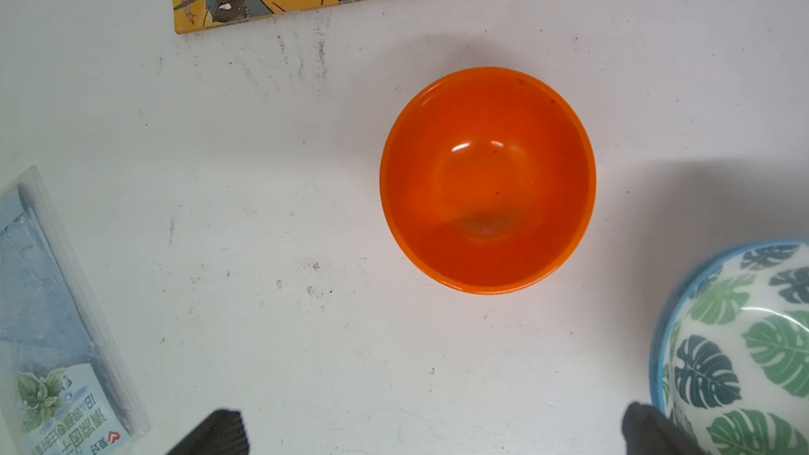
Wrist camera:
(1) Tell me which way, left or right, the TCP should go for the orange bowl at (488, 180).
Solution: right
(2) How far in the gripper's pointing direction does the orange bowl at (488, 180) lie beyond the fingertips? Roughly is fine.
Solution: 0.18 meters
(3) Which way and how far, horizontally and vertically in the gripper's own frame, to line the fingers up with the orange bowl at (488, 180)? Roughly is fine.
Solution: right by 0.03 meters, then down by 0.03 meters
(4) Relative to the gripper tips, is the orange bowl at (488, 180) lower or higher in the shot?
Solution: higher
